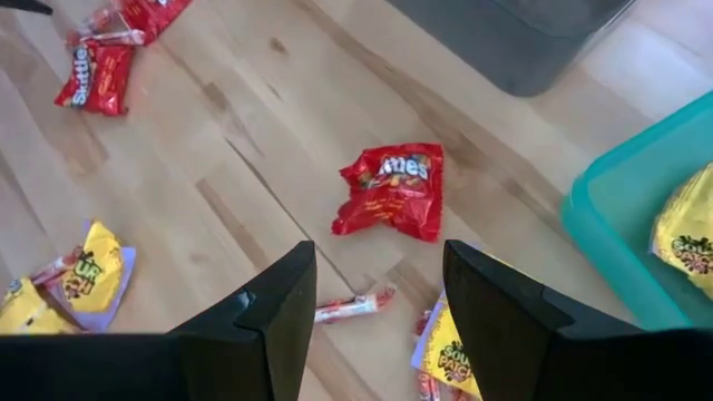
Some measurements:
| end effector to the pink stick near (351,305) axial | 10 cm |
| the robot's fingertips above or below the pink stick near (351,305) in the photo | above |
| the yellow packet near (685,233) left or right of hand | right |
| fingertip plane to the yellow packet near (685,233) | 8 cm |
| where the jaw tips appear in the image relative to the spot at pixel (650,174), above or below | below |
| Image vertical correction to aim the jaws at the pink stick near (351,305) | down |
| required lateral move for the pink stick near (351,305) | left |
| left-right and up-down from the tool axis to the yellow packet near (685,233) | 17 cm right and 3 cm down |
